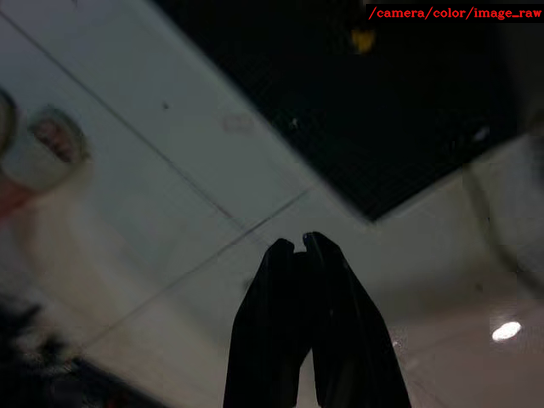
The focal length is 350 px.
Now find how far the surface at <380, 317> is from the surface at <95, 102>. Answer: ~589 millimeters
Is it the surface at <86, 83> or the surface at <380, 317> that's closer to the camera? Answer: the surface at <380, 317>
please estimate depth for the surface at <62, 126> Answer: ~567 millimeters
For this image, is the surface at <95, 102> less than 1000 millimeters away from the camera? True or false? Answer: true
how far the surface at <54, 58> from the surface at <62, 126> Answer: ~104 millimeters
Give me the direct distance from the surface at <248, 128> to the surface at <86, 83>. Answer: ~261 millimeters
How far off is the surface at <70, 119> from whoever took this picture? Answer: ~563 millimeters
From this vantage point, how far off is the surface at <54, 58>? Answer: ~532 millimeters
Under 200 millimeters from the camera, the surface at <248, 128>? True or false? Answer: false
